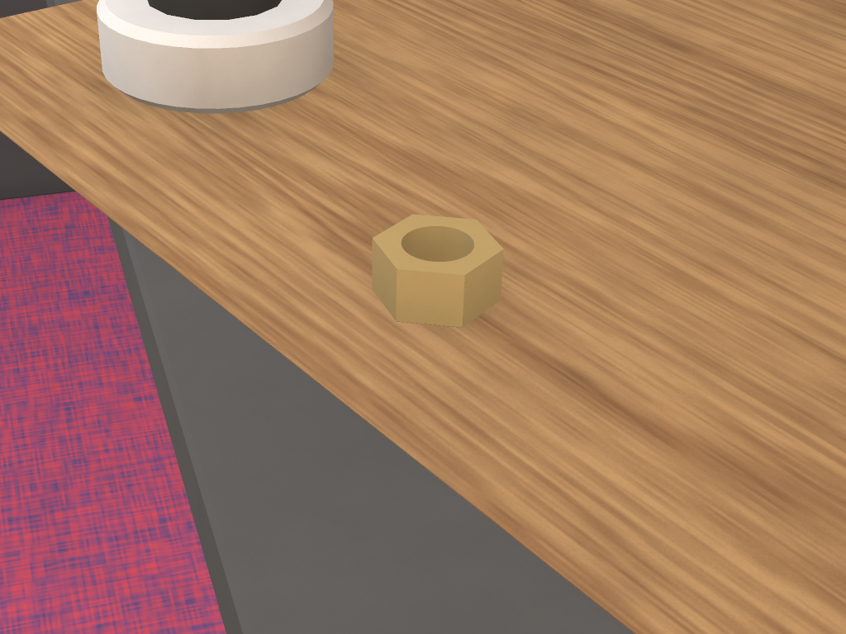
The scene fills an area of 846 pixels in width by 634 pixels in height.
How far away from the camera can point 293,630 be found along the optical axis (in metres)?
0.366

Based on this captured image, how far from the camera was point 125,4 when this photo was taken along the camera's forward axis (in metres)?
0.635

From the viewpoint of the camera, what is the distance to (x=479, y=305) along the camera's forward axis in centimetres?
49.1

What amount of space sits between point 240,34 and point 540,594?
1.037 feet

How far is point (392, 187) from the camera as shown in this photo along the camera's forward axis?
22.49 inches

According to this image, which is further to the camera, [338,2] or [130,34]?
[338,2]

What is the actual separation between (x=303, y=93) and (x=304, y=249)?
0.134 meters

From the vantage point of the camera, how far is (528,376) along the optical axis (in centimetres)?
46.3

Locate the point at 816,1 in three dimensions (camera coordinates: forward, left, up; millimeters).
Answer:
(763, -204, 164)

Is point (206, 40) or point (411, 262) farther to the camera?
point (206, 40)

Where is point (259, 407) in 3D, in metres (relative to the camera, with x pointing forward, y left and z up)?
(0.446, 0.050, -0.027)

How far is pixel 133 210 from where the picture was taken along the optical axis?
21.65 inches

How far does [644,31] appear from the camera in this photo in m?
0.720

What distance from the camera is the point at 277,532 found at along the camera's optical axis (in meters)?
0.397

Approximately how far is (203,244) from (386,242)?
0.250ft

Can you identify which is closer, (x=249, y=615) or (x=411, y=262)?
(x=249, y=615)

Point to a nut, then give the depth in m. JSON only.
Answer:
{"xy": [437, 282], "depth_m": 0.478}

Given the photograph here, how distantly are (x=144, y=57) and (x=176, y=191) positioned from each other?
0.082 meters
